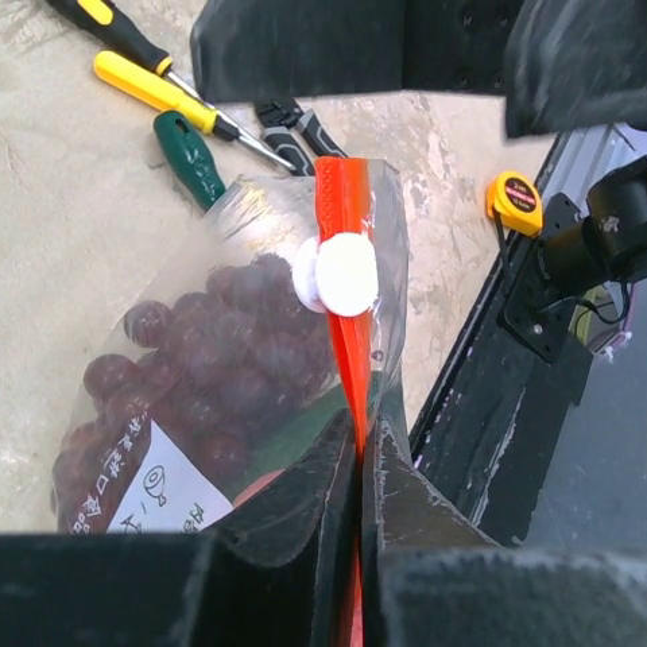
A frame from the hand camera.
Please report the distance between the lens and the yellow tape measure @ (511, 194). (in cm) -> Approximately 55.9 centimeters
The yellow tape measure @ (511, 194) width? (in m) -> Approximately 0.062 meters
